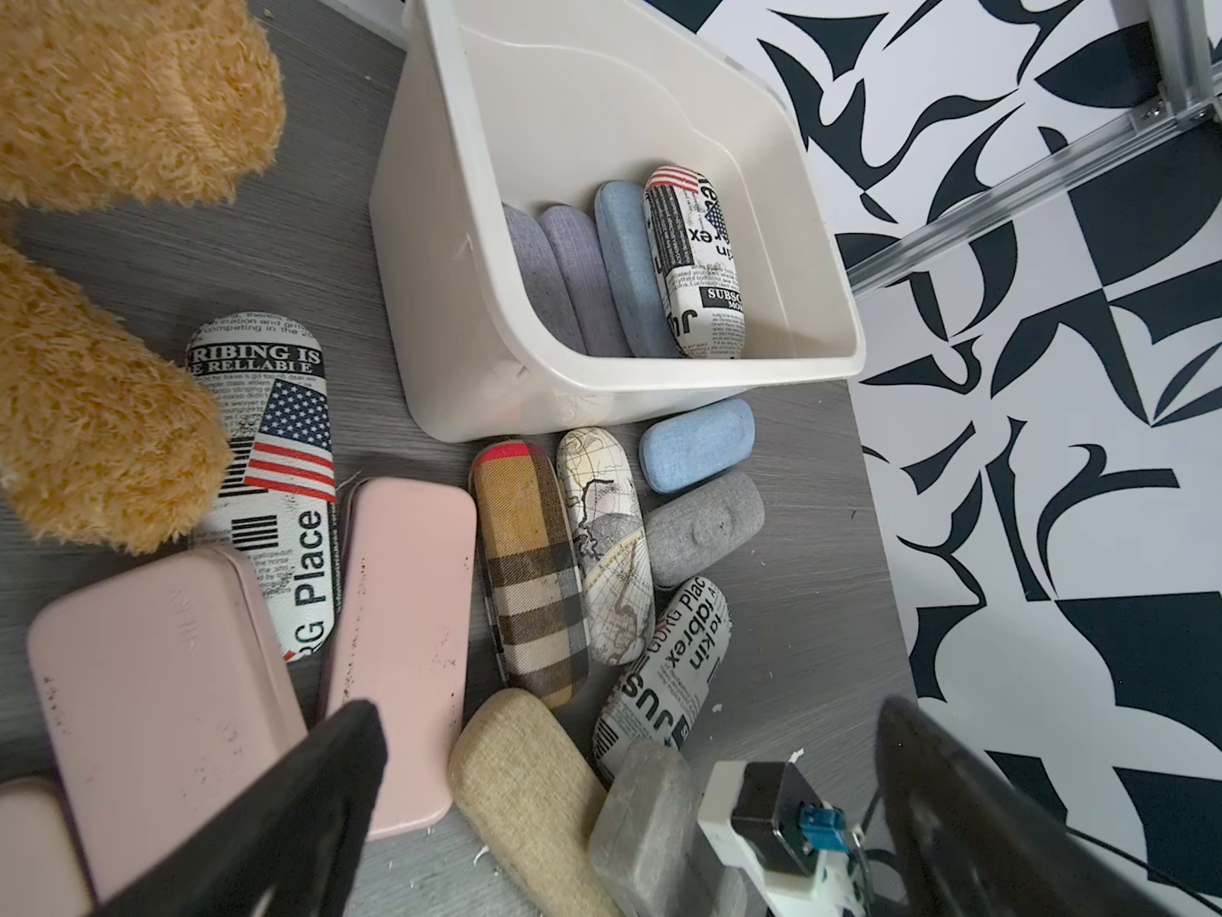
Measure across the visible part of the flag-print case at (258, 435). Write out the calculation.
Physical size ≈ 13.8 cm
Opposite edges: (252, 311), (268, 607)
Size in the image = √((268 − 252)² + (607 − 311)²) = 296 px
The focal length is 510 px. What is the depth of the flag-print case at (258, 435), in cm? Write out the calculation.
Depth = focal length × physical size / size in the image = 510 × 13.8 / 296 = 23.8 cm
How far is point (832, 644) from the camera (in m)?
0.577
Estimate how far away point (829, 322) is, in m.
0.385
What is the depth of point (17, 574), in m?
0.209
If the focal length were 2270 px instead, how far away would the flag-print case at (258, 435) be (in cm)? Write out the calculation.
Depth = focal length × physical size / size in the image = 2270 × 13.8 / 296 = 105.8 cm
